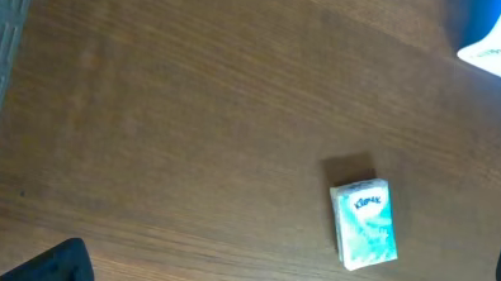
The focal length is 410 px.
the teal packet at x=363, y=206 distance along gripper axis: 23.3 cm
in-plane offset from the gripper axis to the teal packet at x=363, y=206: right by 6.0 cm, down by 17.1 cm
